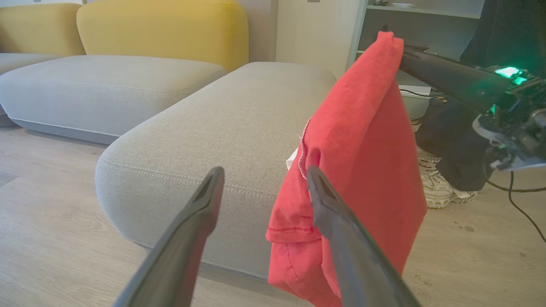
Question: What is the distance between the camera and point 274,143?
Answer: 45.1 centimeters

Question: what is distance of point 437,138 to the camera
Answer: 95.4 centimeters

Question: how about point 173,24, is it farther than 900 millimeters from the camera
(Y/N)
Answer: Y

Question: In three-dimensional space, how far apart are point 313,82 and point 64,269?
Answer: 102.0 centimeters

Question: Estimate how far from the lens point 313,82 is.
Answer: 85.3 centimeters

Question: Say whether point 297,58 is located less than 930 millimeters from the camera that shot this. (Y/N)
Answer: N

